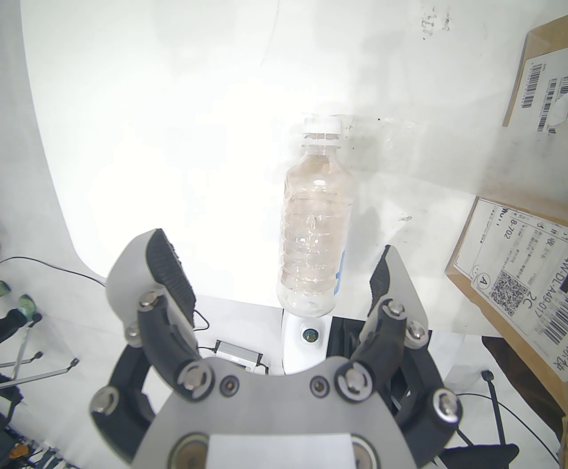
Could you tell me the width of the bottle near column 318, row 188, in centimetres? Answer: 5.9 cm.
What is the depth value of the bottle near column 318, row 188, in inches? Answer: 6.7 in.
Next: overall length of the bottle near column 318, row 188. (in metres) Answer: 0.176 m.
